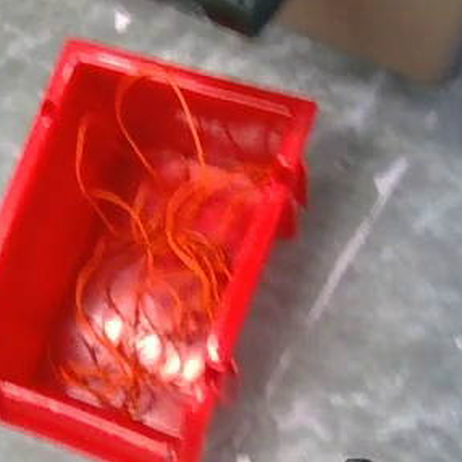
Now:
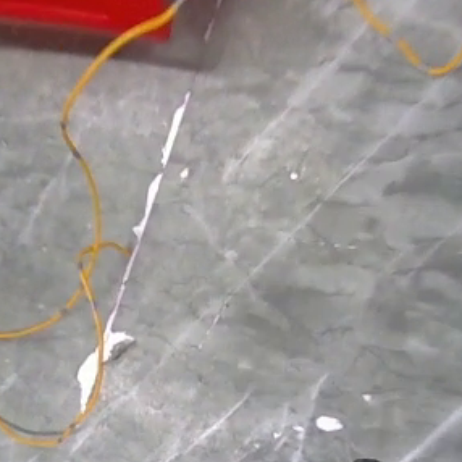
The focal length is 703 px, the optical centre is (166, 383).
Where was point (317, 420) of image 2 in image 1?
out of view
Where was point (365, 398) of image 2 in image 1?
out of view
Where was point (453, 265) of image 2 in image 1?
out of view
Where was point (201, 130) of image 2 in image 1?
out of view
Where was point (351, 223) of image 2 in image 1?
out of view
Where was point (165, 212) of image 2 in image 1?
out of view
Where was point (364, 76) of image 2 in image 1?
out of view
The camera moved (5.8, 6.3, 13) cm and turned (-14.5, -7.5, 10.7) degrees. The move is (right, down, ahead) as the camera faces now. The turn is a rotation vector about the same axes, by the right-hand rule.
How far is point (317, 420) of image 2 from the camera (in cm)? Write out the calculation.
In image 1: out of view, so can't triangulate
Depth: about 23.7 cm
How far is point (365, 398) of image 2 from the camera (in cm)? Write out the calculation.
In image 1: out of view, so can't triangulate
Depth: about 23.0 cm
